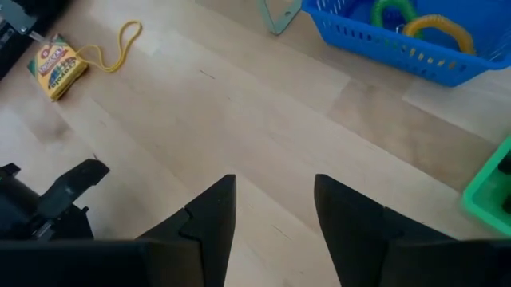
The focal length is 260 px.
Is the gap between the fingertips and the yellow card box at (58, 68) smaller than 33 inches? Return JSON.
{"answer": true}
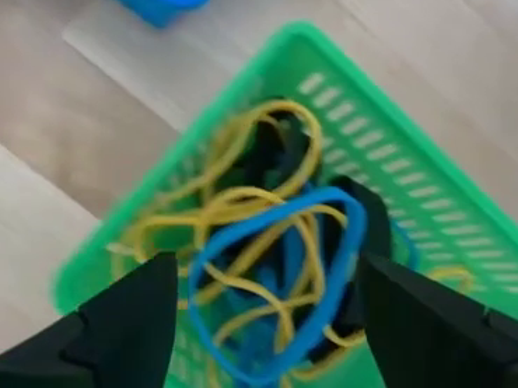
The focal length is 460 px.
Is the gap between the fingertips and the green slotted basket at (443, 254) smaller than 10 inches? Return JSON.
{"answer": true}
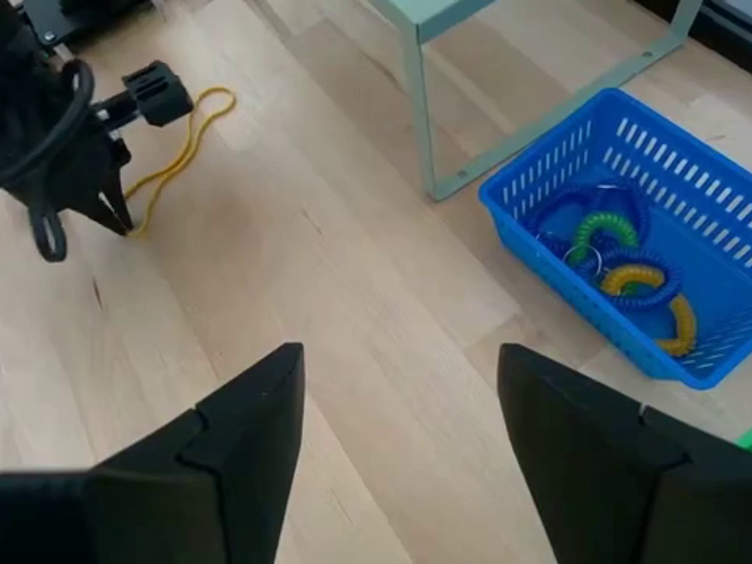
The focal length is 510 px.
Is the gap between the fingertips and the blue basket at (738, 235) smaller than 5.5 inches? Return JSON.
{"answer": false}
